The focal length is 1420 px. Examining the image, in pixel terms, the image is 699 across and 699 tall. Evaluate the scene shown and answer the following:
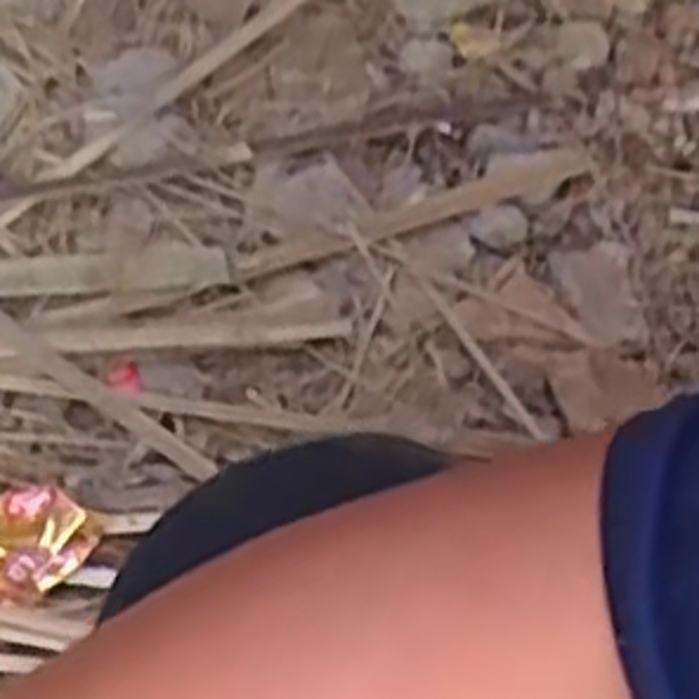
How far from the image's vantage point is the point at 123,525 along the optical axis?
834mm

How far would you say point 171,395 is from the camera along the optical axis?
900 mm

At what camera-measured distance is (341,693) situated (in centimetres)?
28.4

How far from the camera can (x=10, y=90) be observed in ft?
3.38

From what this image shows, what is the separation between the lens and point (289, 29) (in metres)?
1.07

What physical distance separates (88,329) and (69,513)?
0.15 meters

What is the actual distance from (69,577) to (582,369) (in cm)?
34.1

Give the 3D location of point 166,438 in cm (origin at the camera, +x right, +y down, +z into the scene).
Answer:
(-10.9, 5.3, 84.1)

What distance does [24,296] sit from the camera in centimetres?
92.0

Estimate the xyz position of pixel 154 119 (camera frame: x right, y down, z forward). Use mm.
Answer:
(-138, -162, 1007)

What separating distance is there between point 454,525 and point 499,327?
62.8cm

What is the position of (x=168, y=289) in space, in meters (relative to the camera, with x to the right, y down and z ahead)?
(-0.120, -0.039, 0.939)

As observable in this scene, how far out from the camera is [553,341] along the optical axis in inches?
36.08

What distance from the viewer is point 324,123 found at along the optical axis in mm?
1027

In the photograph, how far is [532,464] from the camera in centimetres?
30.5
